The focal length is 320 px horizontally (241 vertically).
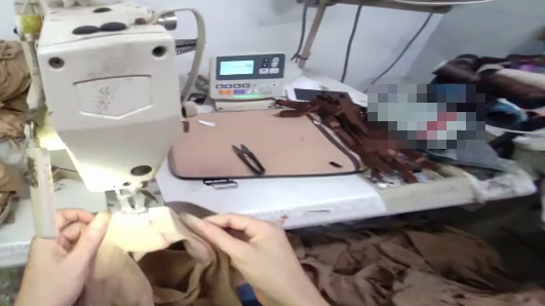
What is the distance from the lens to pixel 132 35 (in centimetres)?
16.1

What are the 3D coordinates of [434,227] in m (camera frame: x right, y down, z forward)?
(0.444, 0.296, 1.409)

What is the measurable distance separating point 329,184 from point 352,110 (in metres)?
0.263

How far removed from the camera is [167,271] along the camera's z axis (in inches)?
18.24

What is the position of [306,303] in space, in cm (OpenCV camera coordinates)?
(2.0, 17.2, 35.0)

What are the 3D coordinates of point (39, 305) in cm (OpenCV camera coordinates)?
(-19.0, 18.2, 25.1)

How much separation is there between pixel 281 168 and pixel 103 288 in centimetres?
37.0

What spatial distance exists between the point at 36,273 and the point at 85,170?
0.503 feet

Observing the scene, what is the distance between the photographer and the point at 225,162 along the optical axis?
0.602m

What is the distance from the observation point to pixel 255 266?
35.5cm

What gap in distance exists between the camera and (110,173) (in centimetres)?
24.2

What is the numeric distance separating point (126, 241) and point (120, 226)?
22mm

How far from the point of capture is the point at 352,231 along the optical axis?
4.278 feet

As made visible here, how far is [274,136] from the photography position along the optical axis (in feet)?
2.258

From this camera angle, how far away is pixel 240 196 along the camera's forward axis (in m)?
0.566

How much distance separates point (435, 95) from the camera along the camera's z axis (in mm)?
826
